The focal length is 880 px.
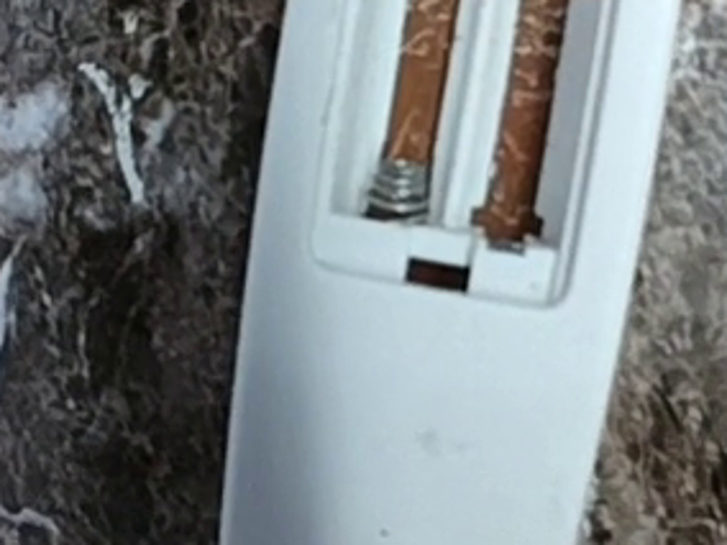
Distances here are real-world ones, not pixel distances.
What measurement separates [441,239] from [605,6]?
25mm

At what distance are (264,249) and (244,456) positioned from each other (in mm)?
20

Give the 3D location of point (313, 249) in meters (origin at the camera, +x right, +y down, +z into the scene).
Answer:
(-0.005, -0.002, 0.080)

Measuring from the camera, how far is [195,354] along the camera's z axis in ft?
0.349

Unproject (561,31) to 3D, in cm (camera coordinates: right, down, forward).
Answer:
(1.8, -2.2, 7.9)

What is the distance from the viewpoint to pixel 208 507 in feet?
0.360

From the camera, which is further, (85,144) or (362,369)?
(85,144)

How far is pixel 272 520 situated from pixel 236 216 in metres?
0.036

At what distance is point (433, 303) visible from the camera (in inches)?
3.09

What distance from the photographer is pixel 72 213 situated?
106 mm

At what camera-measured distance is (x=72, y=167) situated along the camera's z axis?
0.105 meters

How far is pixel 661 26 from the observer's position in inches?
2.81

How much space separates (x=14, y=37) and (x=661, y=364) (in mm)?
89

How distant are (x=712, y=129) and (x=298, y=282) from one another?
0.049 metres

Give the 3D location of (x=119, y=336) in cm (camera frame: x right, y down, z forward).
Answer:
(-3.1, 0.8, 10.8)

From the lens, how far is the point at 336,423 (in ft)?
0.268

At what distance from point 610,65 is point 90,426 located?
7.9 cm

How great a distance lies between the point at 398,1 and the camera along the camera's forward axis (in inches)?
3.18

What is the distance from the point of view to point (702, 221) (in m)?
0.093

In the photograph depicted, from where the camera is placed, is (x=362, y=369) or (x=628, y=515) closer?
(x=362, y=369)

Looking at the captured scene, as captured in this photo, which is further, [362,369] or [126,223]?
[126,223]
